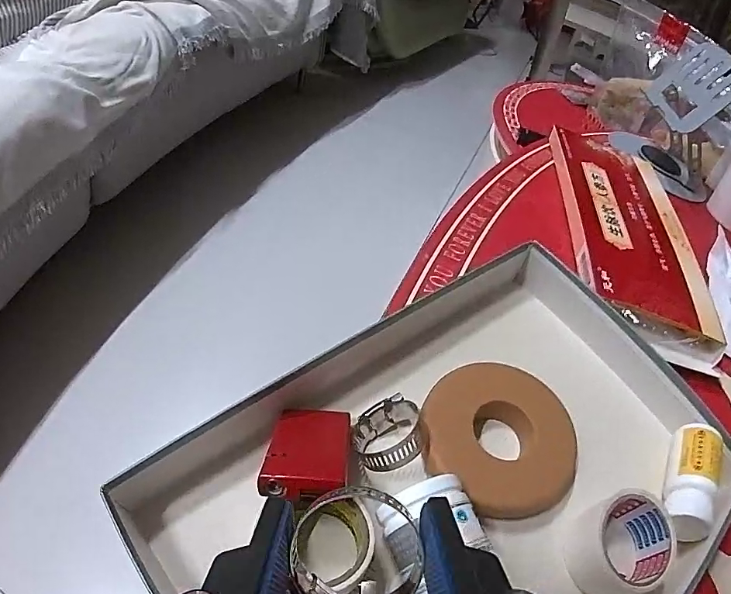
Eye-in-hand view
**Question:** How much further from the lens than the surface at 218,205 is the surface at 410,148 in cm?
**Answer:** 27.4

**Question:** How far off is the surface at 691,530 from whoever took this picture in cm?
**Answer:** 18.7

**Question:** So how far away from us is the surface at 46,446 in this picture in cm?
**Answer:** 61.5

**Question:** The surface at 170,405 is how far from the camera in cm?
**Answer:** 69.6

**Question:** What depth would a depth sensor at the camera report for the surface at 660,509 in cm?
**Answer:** 18.6

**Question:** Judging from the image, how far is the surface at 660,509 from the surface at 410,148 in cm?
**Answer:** 123.5

